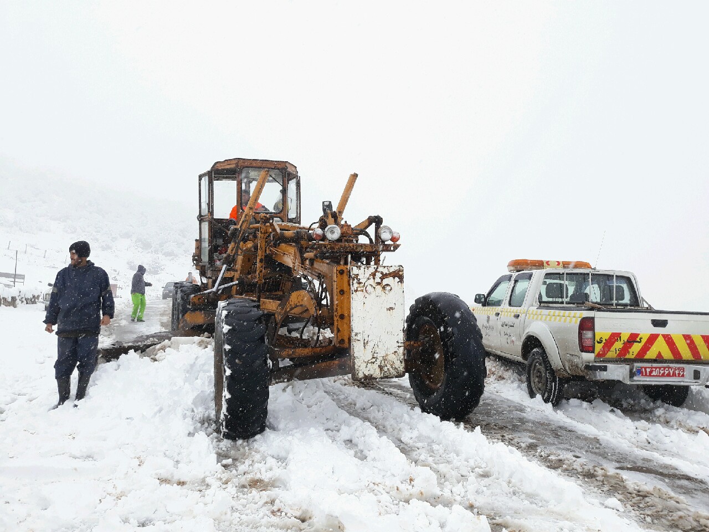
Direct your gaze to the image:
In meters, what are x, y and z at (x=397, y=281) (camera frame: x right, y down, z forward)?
(0.39, 0.14, 4.51)

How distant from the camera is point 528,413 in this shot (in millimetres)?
5555

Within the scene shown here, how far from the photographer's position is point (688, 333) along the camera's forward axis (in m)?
5.38

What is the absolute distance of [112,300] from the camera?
591cm

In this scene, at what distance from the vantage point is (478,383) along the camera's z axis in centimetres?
469

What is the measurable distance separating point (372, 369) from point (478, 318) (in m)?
4.46

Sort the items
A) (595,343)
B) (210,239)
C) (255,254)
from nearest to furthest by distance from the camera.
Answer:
1. (595,343)
2. (255,254)
3. (210,239)

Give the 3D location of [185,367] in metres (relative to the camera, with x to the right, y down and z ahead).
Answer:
(-1.96, 1.18, 5.84)

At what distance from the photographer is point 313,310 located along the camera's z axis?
495 centimetres

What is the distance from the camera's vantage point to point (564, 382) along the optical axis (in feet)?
18.9

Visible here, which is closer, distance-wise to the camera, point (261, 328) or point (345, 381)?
point (261, 328)

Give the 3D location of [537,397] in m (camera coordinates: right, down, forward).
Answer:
(2.22, 1.59, 6.09)

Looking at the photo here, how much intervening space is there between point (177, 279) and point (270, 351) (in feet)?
197

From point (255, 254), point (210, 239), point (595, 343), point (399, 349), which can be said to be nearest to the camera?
point (399, 349)

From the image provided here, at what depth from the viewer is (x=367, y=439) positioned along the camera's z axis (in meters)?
4.18

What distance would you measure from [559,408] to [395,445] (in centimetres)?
252

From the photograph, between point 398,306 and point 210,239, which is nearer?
point 398,306

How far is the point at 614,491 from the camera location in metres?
3.44

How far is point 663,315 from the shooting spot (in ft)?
17.8

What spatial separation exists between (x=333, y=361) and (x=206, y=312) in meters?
4.05

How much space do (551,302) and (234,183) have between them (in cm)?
524

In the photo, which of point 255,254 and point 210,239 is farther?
point 210,239

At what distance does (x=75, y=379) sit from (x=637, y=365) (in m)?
6.24
